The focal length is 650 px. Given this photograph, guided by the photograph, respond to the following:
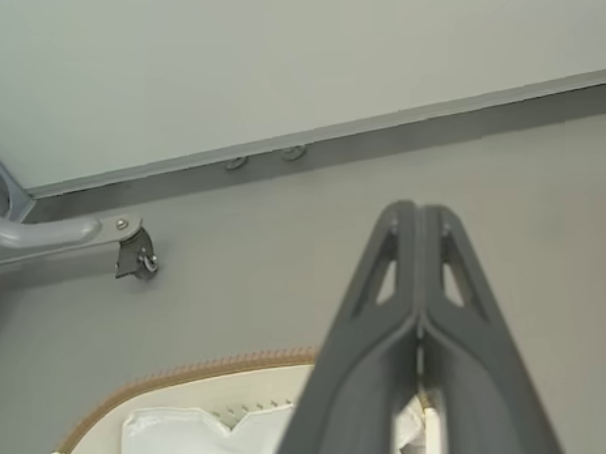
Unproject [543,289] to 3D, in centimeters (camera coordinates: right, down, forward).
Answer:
(24.5, 6.5, 63.6)

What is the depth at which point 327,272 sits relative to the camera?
77.0 centimetres

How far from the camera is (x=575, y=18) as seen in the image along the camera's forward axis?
68.6cm

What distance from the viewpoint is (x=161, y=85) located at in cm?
84.1

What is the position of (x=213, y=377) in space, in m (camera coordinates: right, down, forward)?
(-0.068, 0.118, 0.538)

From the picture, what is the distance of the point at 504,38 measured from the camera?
71.7 centimetres

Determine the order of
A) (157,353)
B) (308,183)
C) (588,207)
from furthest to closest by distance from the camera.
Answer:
(308,183)
(157,353)
(588,207)

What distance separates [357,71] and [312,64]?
0.057 m

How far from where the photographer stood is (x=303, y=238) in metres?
0.831

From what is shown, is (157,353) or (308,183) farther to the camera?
(308,183)

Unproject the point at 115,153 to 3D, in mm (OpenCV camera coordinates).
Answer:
(-257, -104, 936)

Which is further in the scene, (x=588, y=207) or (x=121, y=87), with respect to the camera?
(x=121, y=87)

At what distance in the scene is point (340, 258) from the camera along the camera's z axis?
779 mm

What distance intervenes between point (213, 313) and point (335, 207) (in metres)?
0.200

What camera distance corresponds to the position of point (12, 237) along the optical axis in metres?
0.884

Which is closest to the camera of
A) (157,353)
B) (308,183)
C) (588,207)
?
(588,207)

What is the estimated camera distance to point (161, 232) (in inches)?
37.40

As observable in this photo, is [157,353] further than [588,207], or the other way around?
[157,353]

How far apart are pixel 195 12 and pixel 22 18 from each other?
0.698 ft

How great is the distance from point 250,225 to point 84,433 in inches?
15.70

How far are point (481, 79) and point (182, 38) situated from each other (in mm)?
367

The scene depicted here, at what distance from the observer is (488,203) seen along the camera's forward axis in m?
0.749

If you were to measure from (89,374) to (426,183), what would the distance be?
0.460 meters
